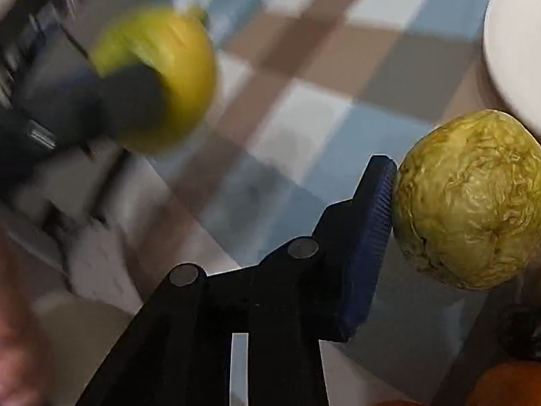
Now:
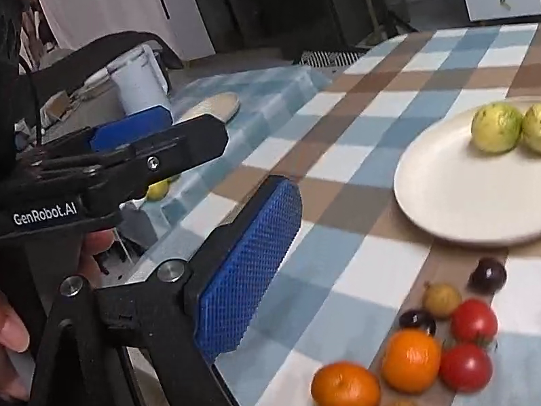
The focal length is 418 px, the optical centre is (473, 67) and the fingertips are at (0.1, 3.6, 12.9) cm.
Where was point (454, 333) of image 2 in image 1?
out of view
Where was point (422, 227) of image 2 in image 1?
[533, 123]
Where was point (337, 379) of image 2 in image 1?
out of view
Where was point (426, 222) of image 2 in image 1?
[540, 113]
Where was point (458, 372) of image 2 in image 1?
out of view
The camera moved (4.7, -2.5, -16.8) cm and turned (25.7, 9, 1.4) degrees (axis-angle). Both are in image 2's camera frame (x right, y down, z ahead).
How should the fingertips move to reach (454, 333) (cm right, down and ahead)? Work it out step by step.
In image 1: out of view, so can't triangulate
Depth by eye: about 23.6 cm
Right of the camera: about -1.3 cm
Down from the camera: about 17.6 cm
Offset = (right, down, depth) - fingertips = (-1.3, 17.6, 23.6) - (0.1, 3.6, 12.9) = (-1.4, 14.0, 10.7) cm
Is that point where the fingertips would close? no
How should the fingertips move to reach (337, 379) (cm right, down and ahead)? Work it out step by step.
In image 1: out of view, so can't triangulate
Depth by eye: about 19.3 cm
Right of the camera: about -8.3 cm
Down from the camera: about 19.2 cm
Offset = (right, down, depth) - fingertips = (-8.3, 19.2, 19.3) - (0.1, 3.6, 12.9) = (-8.4, 15.6, 6.4) cm
Is that point where the fingertips would close? no
